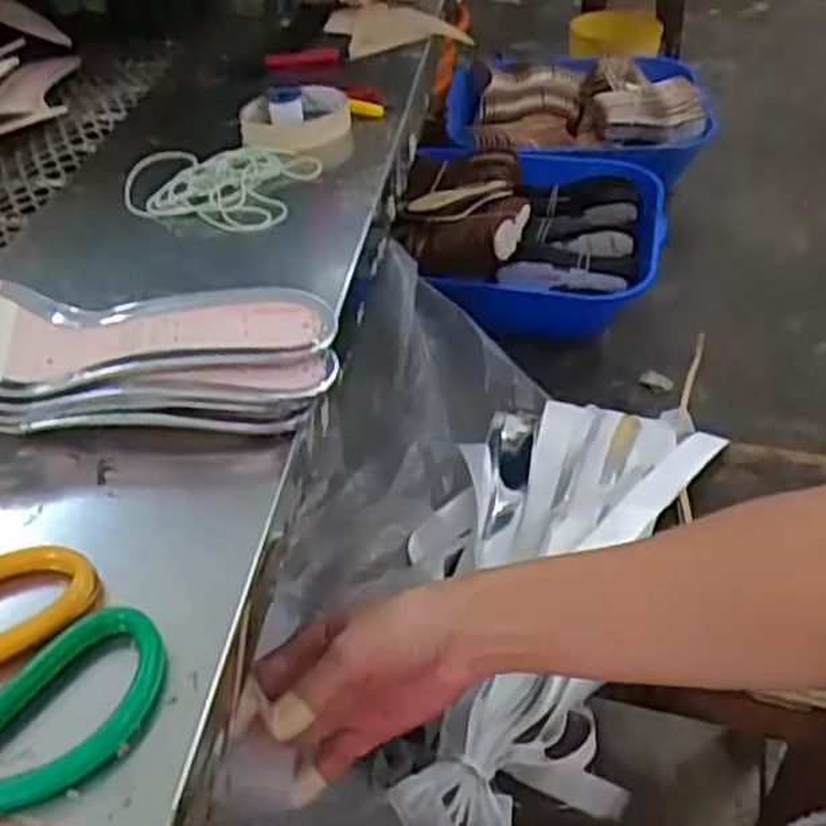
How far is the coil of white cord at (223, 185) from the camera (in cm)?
61.1
